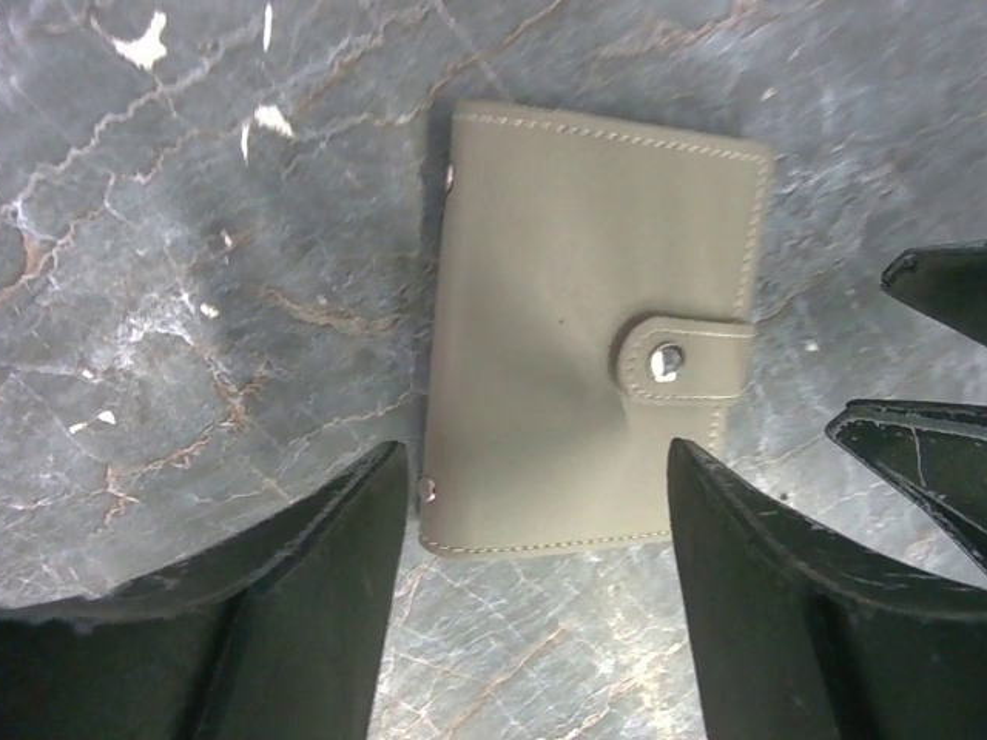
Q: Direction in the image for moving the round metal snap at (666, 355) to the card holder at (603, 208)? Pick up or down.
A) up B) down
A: A
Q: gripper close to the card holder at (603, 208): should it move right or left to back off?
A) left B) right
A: A
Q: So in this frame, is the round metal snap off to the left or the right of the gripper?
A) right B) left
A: A
